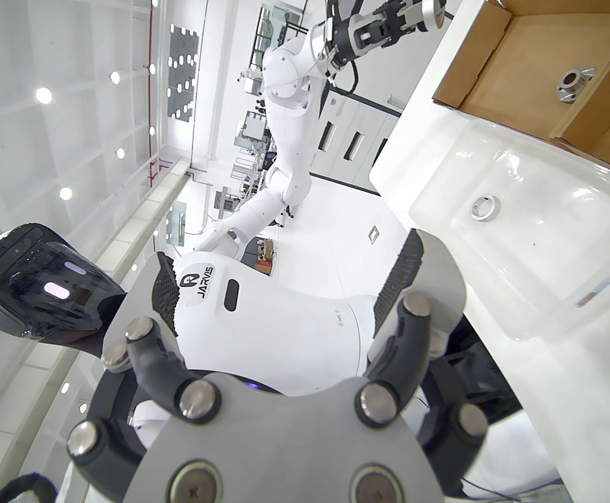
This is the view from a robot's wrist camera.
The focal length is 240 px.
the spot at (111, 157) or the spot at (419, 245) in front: spot at (419, 245)
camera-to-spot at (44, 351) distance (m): 3.00
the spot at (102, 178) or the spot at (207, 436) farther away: spot at (102, 178)
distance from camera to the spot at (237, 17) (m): 3.91
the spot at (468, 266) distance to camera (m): 0.46
